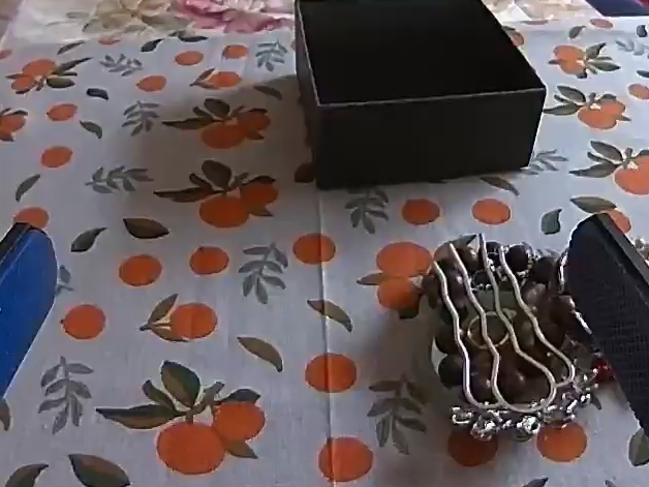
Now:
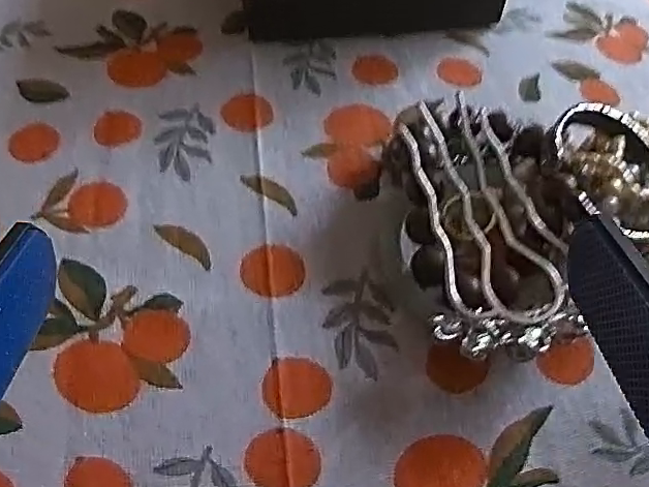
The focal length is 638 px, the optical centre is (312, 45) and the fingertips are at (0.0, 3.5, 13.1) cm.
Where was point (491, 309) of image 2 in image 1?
[496, 402]
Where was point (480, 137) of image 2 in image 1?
[498, 268]
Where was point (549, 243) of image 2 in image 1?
[551, 352]
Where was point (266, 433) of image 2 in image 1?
out of view
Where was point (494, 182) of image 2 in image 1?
[508, 304]
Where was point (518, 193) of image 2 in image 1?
[527, 313]
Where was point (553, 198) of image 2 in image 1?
[557, 315]
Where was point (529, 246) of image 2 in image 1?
[533, 355]
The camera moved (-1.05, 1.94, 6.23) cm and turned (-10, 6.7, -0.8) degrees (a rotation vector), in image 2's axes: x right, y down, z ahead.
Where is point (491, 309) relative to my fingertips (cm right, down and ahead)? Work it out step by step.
Same point in image 1: (496, 402)
Lens distortion: too large to triangulate
Estimated depth: about 17.3 cm
Right of the camera: about 5.3 cm
Down from the camera: about 7.8 cm
Offset = (right, down, depth) - fingertips = (5.3, 7.8, 17.3) - (0.0, 3.5, 13.1) = (5.3, 4.3, 4.2) cm
Between the fingers? no
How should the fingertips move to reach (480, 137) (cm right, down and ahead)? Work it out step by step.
Same point in image 1: (498, 268)
Lens distortion: too large to triangulate
Estimated depth: about 22.9 cm
Right of the camera: about 6.2 cm
Down from the camera: about 3.4 cm
Offset = (right, down, depth) - fingertips = (6.2, 3.4, 22.9) - (0.0, 3.5, 13.1) = (6.2, -0.1, 9.8) cm
Between the fingers? no
